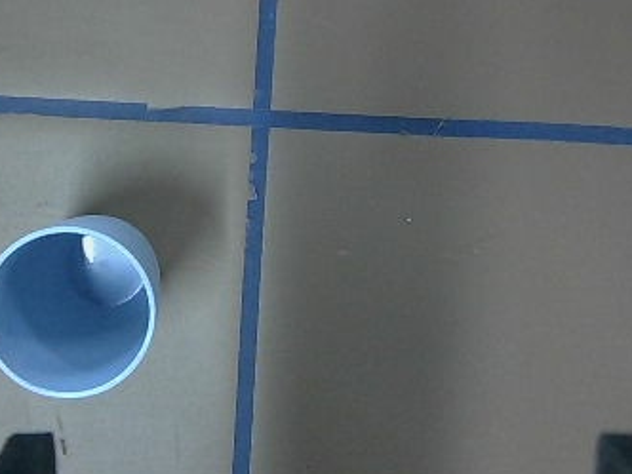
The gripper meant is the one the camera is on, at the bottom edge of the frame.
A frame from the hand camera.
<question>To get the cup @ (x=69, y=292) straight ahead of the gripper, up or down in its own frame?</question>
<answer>down</answer>
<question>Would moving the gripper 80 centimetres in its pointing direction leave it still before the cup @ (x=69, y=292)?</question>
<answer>no</answer>
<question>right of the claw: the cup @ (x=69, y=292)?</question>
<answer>no</answer>
